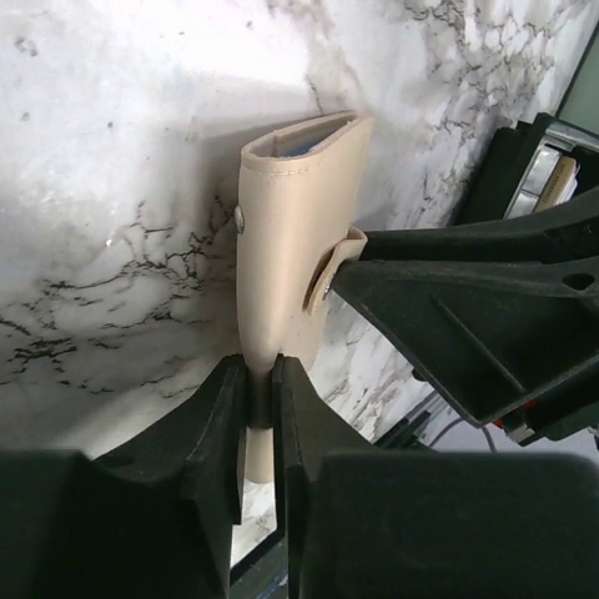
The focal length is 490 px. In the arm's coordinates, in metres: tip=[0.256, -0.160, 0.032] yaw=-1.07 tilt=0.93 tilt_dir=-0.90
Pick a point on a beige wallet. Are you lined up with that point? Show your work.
Beige wallet: pixel (302, 169)
Where the gripper would land if lowered straight down: (211, 337)
Gap right in the picture ≈ 0.009 m
Gap up in the picture ≈ 0.064 m
Picture right, in the arm's axes = (cos(yaw), sin(yaw)) = (cos(-1.07), sin(-1.07)) = (0.480, -0.877)
Picture up, in the arm's axes = (-sin(yaw), cos(yaw)) = (0.877, 0.480)
Move = gap right × picture right + gap up × picture up = 0.009 × (0.480, -0.877) + 0.064 × (0.877, 0.480) = (0.060, 0.023) m
New position = tip + move = (0.256, -0.160) + (0.060, 0.023) = (0.316, -0.137) m
Length of the move = √(0.060² + 0.023²) = 0.064 m
Lined up (within 0.02 m)? 0.064 ≥ 0.02, so no
